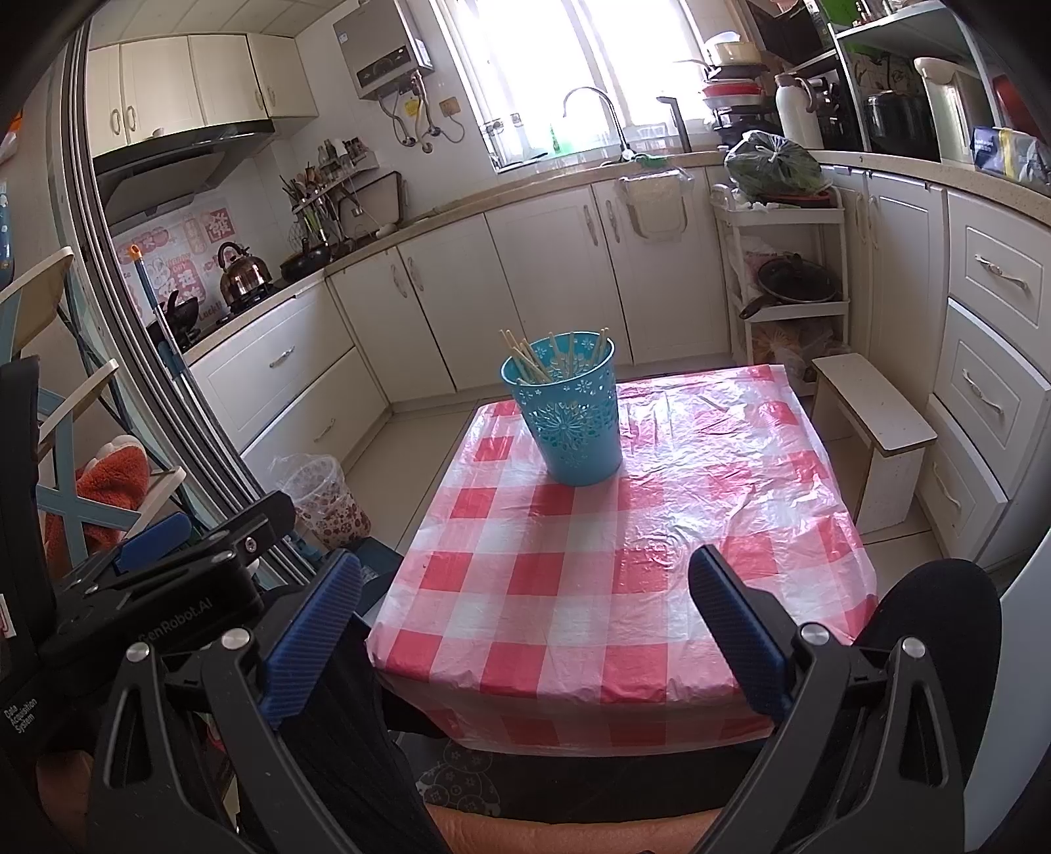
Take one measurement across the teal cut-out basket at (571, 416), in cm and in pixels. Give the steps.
Physical span ≈ 11.1 cm
Edges: (529, 430), (615, 388)
Span in pixels = √((615 − 529)² + (430 − 388)²) = 96 px
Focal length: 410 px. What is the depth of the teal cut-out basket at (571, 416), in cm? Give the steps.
Distance from the camera = focal length × physical span / span in pixels = 410 × 11.1 / 96 = 47.4 cm
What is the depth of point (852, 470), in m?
0.804
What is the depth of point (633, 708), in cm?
27.6
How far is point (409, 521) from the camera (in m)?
1.238
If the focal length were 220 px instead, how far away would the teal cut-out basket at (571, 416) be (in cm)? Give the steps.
Distance from the camera = focal length × physical span / span in pixels = 220 × 11.1 / 96 = 25.4 cm
